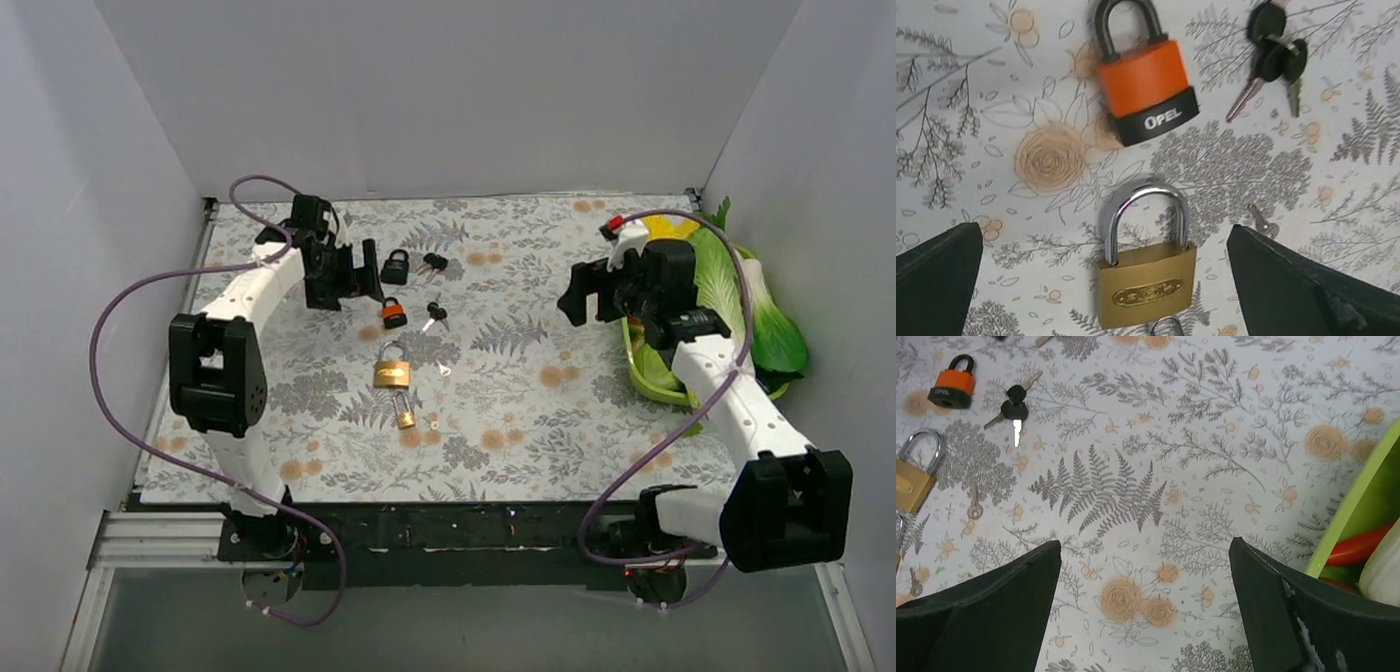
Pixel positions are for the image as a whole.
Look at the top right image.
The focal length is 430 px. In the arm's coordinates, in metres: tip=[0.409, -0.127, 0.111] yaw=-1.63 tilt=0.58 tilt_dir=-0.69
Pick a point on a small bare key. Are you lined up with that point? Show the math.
Small bare key: at (1262, 221)
Spot straight below the gripper: (1044, 151)
Error right in the picture: about 0.156 m
Error up in the picture: about -0.072 m
Picture right, in the arm's axes = (cos(yaw), sin(yaw)) = (cos(-1.63), sin(-1.63)) = (-0.059, -0.998)
Picture up, in the arm's axes = (-sin(yaw), cos(yaw)) = (0.998, -0.059)
Move = error right * picture right + error up * picture up = 0.156 * (-0.059, -0.998) + (-0.072) * (0.998, -0.059) = (-0.081, -0.151) m
Target = tip + move = (0.409, -0.127) + (-0.081, -0.151) = (0.328, -0.278) m
Distance to move = sqrt((-0.081)^2 + (-0.151)^2) = 0.171 m
Lined up (within 0.02 m)? 0.171 >= 0.02, so no
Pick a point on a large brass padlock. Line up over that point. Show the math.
Large brass padlock: at (1147, 271)
Spot straight below the gripper: (1044, 151)
Error right in the picture: about 0.057 m
Error up in the picture: about -0.082 m
Picture right, in the arm's axes = (cos(yaw), sin(yaw)) = (cos(-1.63), sin(-1.63)) = (-0.059, -0.998)
Picture up, in the arm's axes = (-sin(yaw), cos(yaw)) = (0.998, -0.059)
Move = error right * picture right + error up * picture up = 0.057 * (-0.059, -0.998) + (-0.082) * (0.998, -0.059) = (-0.085, -0.052) m
Target = tip + move = (0.409, -0.127) + (-0.085, -0.052) = (0.324, -0.179) m
Distance to move = sqrt((-0.085)^2 + (-0.052)^2) = 0.100 m
Already lined up (within 0.02 m)? 0.100 >= 0.02, so no
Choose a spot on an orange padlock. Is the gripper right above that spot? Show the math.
Orange padlock: at (1145, 82)
Spot straight below the gripper: (1044, 151)
Error right in the picture: about 0.046 m
Error up in the picture: about 0.038 m
Picture right, in the arm's axes = (cos(yaw), sin(yaw)) = (cos(-1.63), sin(-1.63)) = (-0.059, -0.998)
Picture up, in the arm's axes = (-sin(yaw), cos(yaw)) = (0.998, -0.059)
Move = error right * picture right + error up * picture up = 0.046 * (-0.059, -0.998) + 0.038 * (0.998, -0.059) = (0.035, -0.048) m
Target = tip + move = (0.409, -0.127) + (0.035, -0.048) = (0.444, -0.175) m
Distance to move = sqrt(0.035^2 + (-0.048)^2) = 0.059 m
Lined up (within 0.02 m)? 0.059 >= 0.02, so no
